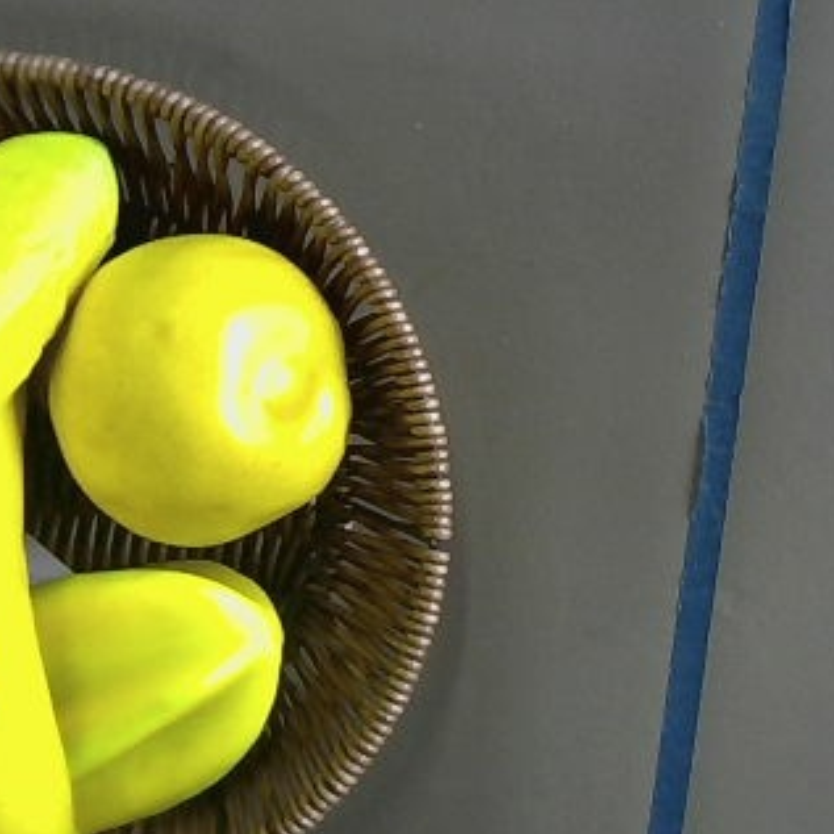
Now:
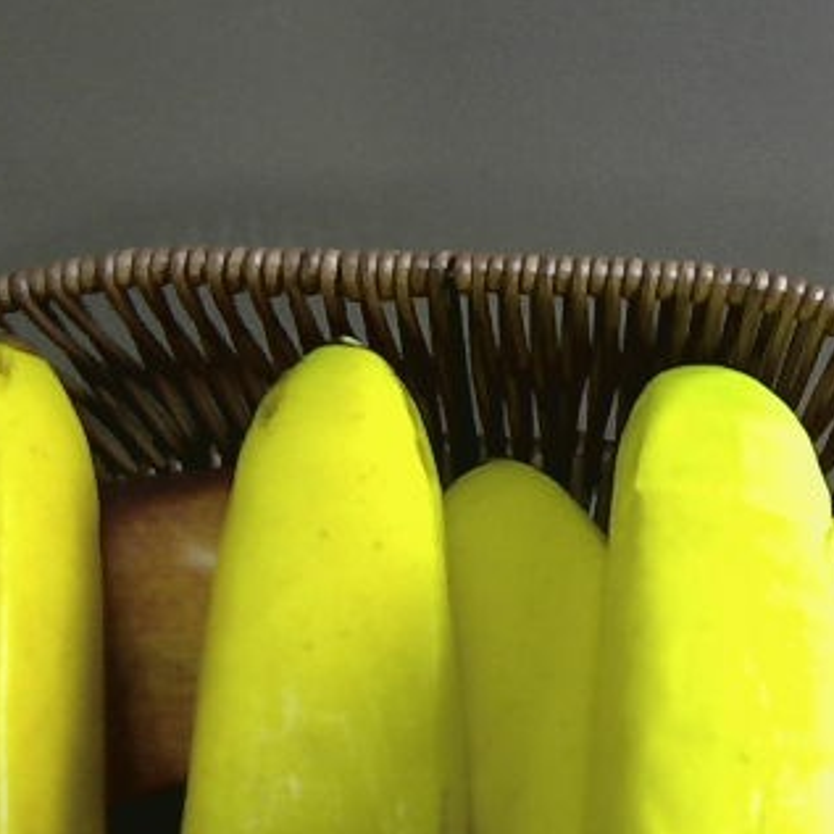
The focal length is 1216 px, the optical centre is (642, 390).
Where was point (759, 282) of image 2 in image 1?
[96, 74]
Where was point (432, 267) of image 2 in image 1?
out of view
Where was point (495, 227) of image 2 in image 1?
out of view
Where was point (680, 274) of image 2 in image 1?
[43, 65]
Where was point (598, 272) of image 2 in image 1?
out of view
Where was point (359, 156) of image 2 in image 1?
out of view
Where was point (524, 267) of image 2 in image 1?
out of view
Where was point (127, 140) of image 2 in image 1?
out of view
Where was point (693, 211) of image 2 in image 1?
[141, 25]
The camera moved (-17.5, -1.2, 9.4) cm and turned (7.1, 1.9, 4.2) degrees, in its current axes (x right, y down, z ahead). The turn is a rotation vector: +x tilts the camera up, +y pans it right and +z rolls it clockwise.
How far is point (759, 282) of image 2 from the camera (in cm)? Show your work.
Match in image 1: (96, 74)
Lens distortion: small
With the camera's turn undone = (96, 74) rotated by (-7.1, -1.9, -4.2) degrees = (43, 268)
Parallax in x = 43 - 759 = -716 px
Pixels from centre = 43 - 642 = -599 px
Depth = (focal length · move right - pixels from centre · move ahead) / parallax = (1216 · (-17.5) - (-599) · 9.4) / (-716) = (-21280 - (-5630.6)) / (-716) = -15649.4 / (-716) = 21.9 cm
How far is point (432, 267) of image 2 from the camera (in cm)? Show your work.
Match in image 1: out of view, so can't triangulate
Depth ≈ 21.9 cm
